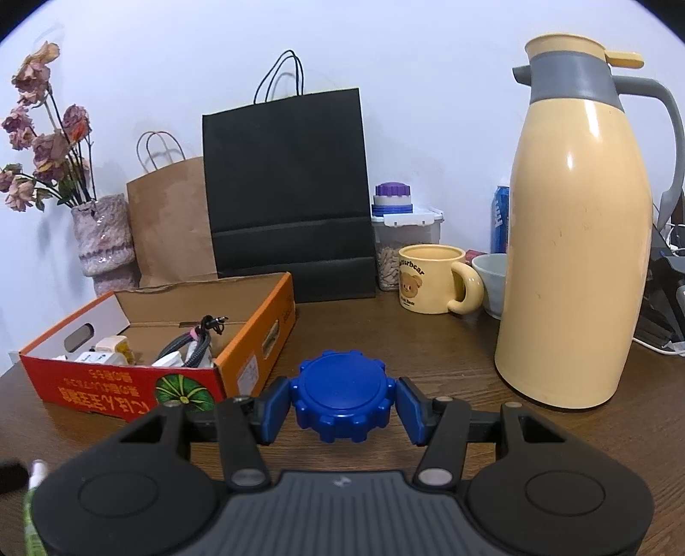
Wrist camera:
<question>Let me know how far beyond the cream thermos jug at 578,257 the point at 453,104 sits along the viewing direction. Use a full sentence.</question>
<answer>Taking the cream thermos jug at 578,257 as the reference, the point at 453,104 is farther away by 30.2cm.</answer>
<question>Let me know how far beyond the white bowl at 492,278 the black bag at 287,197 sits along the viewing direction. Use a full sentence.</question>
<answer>Taking the white bowl at 492,278 as the reference, the black bag at 287,197 is farther away by 9.5cm.</answer>
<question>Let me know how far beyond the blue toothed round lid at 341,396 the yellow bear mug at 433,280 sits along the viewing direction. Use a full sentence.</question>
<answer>Taking the blue toothed round lid at 341,396 as the reference, the yellow bear mug at 433,280 is farther away by 26.9cm.</answer>
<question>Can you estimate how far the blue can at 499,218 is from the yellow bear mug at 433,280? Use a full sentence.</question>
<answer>Taking depth into account, the yellow bear mug at 433,280 and the blue can at 499,218 are 24.9cm apart.</answer>
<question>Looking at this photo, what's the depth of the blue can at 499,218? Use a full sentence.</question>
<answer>Along the camera's viewing axis, the blue can at 499,218 is 52.5cm out.</answer>
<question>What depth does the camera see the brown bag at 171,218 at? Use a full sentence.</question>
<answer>The distance between the lens and the brown bag at 171,218 is 50.5cm.</answer>
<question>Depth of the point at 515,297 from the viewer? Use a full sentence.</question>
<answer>The distance between the lens and the point at 515,297 is 24.3cm.</answer>
